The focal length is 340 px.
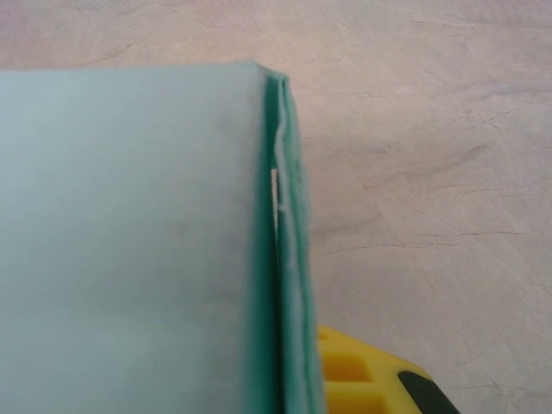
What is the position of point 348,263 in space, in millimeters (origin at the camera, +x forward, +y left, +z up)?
(207, -47, -34)

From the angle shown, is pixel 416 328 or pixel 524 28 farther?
pixel 524 28

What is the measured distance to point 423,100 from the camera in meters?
0.27

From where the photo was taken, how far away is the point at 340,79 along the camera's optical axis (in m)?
0.29

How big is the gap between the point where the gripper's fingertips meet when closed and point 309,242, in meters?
0.12

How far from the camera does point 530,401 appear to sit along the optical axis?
161mm

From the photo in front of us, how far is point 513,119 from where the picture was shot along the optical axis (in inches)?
9.75

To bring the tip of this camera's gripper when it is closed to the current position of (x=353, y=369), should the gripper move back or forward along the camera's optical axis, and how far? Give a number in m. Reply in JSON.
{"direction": "back", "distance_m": 0.024}

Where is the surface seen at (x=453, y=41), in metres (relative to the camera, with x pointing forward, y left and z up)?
(0.300, -0.162, 0.149)

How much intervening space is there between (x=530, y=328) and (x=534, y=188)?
9.3cm

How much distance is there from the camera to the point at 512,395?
16.3 centimetres

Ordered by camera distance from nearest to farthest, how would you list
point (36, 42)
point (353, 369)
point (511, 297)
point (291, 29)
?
point (353, 369)
point (511, 297)
point (291, 29)
point (36, 42)

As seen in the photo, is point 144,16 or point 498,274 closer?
point 498,274

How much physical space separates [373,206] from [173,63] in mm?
243

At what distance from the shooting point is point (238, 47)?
333mm

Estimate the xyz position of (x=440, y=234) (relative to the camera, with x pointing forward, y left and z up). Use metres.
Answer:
(0.209, -0.105, -0.016)

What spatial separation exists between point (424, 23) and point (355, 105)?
0.13 meters

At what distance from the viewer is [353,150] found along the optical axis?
25.1 centimetres

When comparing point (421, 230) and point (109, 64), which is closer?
point (421, 230)

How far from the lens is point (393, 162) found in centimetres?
24.1

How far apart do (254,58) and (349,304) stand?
24.3cm

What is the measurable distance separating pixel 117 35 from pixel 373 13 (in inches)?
10.81

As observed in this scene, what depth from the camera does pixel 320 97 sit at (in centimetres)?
28.4

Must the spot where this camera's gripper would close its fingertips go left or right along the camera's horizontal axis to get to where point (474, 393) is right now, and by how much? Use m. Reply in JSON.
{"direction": "right", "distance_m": 0.098}

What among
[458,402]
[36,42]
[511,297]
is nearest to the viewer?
[458,402]

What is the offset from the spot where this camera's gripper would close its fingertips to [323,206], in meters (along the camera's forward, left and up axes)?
(0.137, -0.034, 0.036)

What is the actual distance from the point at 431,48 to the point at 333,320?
0.26 meters
